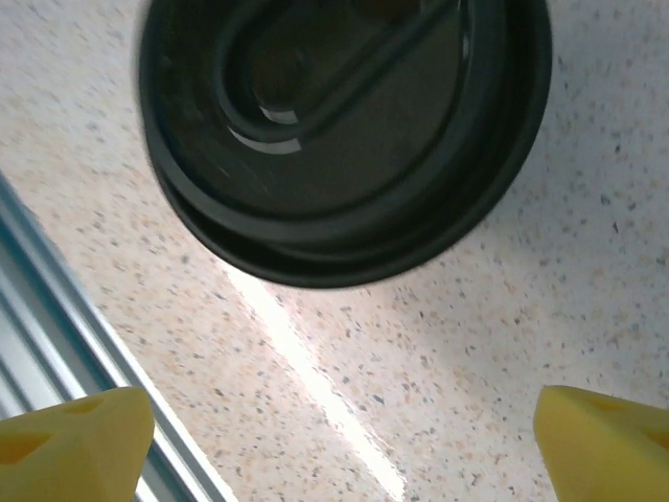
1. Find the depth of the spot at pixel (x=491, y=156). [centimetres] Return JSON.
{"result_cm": 7.5}
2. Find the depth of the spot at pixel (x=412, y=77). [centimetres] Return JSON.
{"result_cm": 6.8}
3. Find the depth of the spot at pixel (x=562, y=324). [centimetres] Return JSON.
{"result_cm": 17.1}
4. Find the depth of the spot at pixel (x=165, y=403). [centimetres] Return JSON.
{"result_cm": 22.5}
